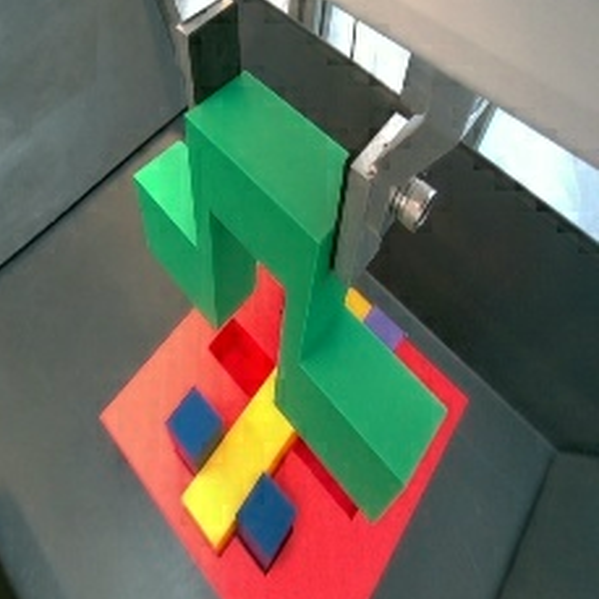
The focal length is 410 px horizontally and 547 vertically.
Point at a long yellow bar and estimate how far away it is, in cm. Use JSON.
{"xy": [260, 438], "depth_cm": 31.6}
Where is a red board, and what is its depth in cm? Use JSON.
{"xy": [330, 558], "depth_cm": 30.8}
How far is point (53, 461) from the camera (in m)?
0.385
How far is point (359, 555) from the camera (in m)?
0.308
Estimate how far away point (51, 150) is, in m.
0.492
